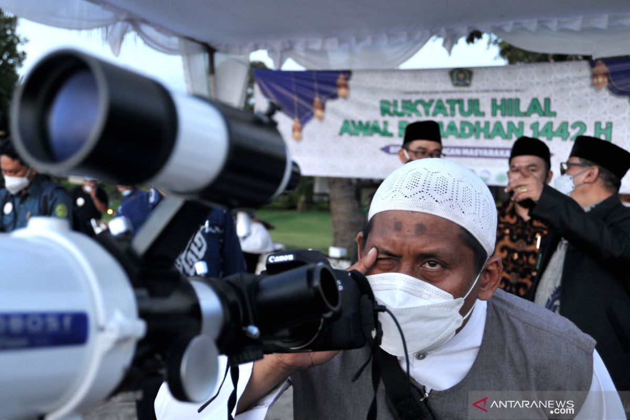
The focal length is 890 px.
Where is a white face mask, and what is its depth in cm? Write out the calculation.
Position in the image: (416, 312)
Opposite edges: (374, 296), (459, 327)
Size in the image = sqrt((459 - 374)^2 + (327 - 296)^2) = 90 px
Physical size ≈ 14.0 cm
Distance from the camera = focal length * physical size / size in the image = 890 * 14.0 / 90 = 138.4 cm
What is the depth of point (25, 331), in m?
0.907
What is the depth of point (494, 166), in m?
3.041
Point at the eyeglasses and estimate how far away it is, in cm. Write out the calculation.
Position in the image: (424, 154)
Opposite edges: (404, 149), (445, 155)
Size in the image = sqrt((445 - 404)^2 + (155 - 149)^2) = 41 px
Physical size ≈ 12.0 cm
Distance from the camera = focal length * physical size / size in the image = 890 * 12.0 / 41 = 260.5 cm
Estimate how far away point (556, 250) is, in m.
2.178
